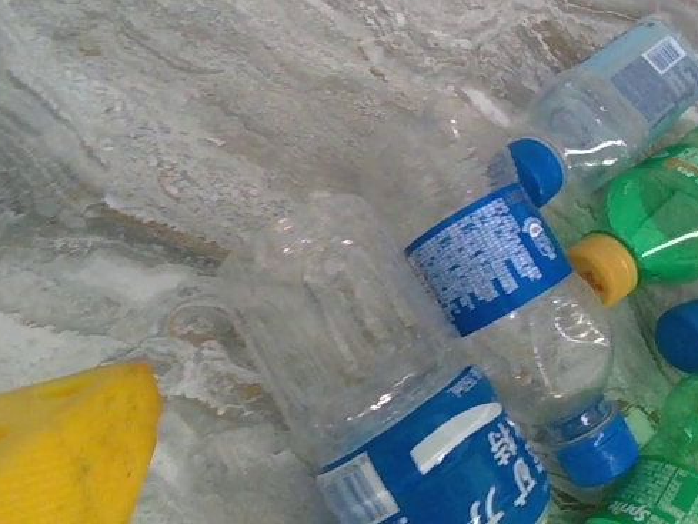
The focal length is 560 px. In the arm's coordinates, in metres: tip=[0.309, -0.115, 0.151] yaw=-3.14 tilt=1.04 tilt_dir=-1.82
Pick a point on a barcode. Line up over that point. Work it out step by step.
Barcode: at (356, 494)
Spot straight below the gripper: (318, 447)
Gap right in the image ~ 0.012 m
Gap up in the image ~ -0.012 m
Image right, in the arm's axes = (cos(yaw), sin(yaw)) = (cos(-3.14), sin(-3.14)) = (-1.000, -0.002)
Image up, in the arm's axes = (-sin(yaw), cos(yaw)) = (0.002, -1.000)
Move = gap right * image right + gap up * image up = 0.012 * (-1.000, -0.002) + (-0.012) * (0.002, -1.000) = (-0.012, 0.012) m
Target = tip + move = (0.309, -0.115) + (-0.012, 0.012) = (0.297, -0.103) m
Distance to move = sqrt((-0.012)**2 + 0.012**2) = 0.017 m
Lined up before moving (within 0.02 m)? 0.017 < 0.02, so yes
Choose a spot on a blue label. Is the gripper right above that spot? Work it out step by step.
Blue label: at (493, 256)
Spot straight below the gripper: (318, 447)
Gap right in the image ~ 0.055 m
Gap up in the image ~ 0.065 m
Image right, in the arm's axes = (cos(yaw), sin(yaw)) = (cos(-3.14), sin(-3.14)) = (-1.000, -0.002)
Image up, in the arm's axes = (-sin(yaw), cos(yaw)) = (0.002, -1.000)
Move = gap right * image right + gap up * image up = 0.055 * (-1.000, -0.002) + 0.065 * (0.002, -1.000) = (-0.055, -0.065) m
Target = tip + move = (0.309, -0.115) + (-0.055, -0.065) = (0.254, -0.180) m
Distance to move = sqrt((-0.055)**2 + (-0.065)**2) = 0.085 m
Lined up (within 0.02 m)? 0.085 >= 0.02, so no
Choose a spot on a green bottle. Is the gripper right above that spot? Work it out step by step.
Green bottle: at (683, 209)
Spot straight below the gripper: (318, 447)
Gap right in the image ~ 0.150 m
Gap up in the image ~ 0.103 m
Image right, in the arm's axes = (cos(yaw), sin(yaw)) = (cos(-3.14), sin(-3.14)) = (-1.000, -0.002)
Image up, in the arm's axes = (-sin(yaw), cos(yaw)) = (0.002, -1.000)
Move = gap right * image right + gap up * image up = 0.150 * (-1.000, -0.002) + 0.103 * (0.002, -1.000) = (-0.150, -0.103) m
Target = tip + move = (0.309, -0.115) + (-0.150, -0.103) = (0.159, -0.218) m
Distance to move = sqrt((-0.150)**2 + (-0.103)**2) = 0.182 m
Lined up (within 0.02 m)? 0.182 >= 0.02, so no
